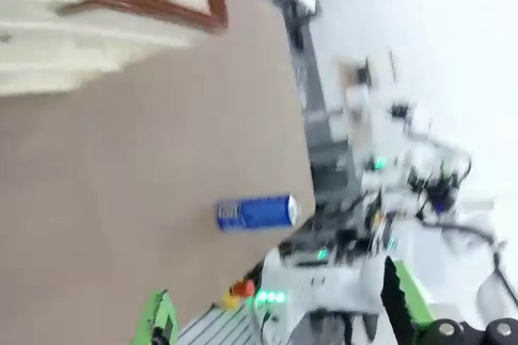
Euclidean the blue can located at <255, 213>–the basket located at <43, 13> ... 18.5 in
longest side of the blue can located at <255, 213> ... 5.3 in
true width of the blue can located at <255, 213> ... 1.9 in
